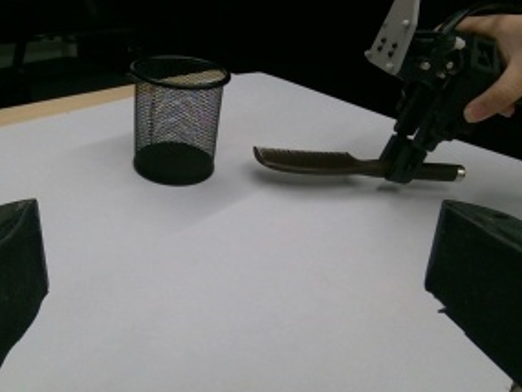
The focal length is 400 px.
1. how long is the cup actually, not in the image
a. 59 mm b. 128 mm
b
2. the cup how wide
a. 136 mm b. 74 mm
b
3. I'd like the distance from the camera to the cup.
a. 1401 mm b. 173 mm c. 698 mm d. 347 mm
d
